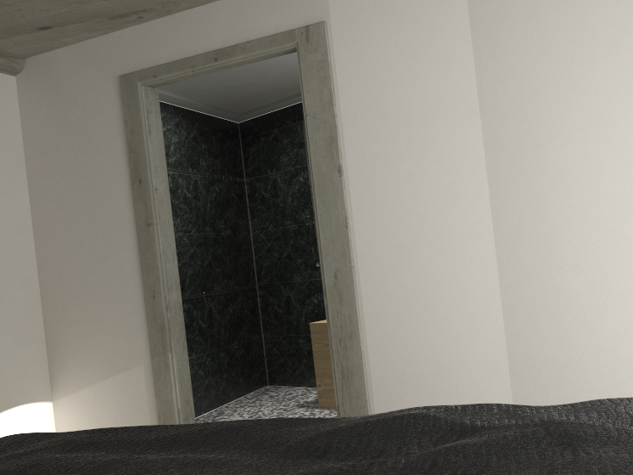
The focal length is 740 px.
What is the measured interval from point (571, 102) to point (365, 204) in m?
1.18

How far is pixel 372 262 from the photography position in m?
3.93

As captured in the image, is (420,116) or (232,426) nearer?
(232,426)

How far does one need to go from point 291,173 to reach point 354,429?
5.70 m

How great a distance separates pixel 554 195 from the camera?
11.5 ft

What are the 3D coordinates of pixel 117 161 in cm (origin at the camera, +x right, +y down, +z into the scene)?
(-121, -47, 486)

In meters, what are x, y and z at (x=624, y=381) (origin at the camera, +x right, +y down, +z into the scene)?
(1.45, 0.69, 3.34)

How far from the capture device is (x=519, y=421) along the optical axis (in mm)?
1840

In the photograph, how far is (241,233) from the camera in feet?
25.9

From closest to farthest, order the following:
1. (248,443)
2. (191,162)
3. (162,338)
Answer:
(248,443)
(162,338)
(191,162)

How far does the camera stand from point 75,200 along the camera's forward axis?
5.07m

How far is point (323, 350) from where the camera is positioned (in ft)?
20.7

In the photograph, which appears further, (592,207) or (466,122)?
(466,122)

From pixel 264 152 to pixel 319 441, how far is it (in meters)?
6.11

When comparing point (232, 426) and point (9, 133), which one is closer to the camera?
point (232, 426)

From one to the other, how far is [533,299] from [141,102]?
2.65 m

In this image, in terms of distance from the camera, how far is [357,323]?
13.0ft

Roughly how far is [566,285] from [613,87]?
0.97m

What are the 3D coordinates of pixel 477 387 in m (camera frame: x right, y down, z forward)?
(0.82, 0.77, 3.72)

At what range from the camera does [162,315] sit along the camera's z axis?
4.69 meters

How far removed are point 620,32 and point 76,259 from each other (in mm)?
3603

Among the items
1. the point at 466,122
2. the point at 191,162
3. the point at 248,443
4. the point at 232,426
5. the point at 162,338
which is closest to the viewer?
the point at 248,443

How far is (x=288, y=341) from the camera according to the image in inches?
304
